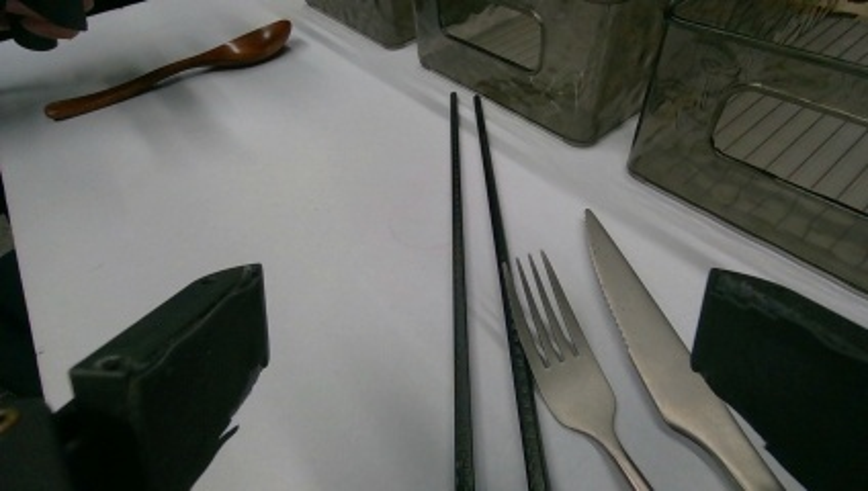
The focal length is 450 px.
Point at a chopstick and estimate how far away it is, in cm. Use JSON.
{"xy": [523, 379], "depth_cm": 15.4}
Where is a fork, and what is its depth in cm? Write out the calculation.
Position in the image: (574, 385)
Edge pixels: (541, 393), (598, 366)
Size in the image = √((598 - 541)² + (393 - 366)²) = 63 px
True size ≈ 2.3 cm
Depth = focal length × true size / size in the image = 450 × 2.3 / 63 = 16.4 cm
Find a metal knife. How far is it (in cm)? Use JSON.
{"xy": [690, 408], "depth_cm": 14.2}
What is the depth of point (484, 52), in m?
0.260
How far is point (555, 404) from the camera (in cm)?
14.8
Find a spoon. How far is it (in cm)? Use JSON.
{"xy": [250, 48], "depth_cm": 33.8}
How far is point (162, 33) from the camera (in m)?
0.409
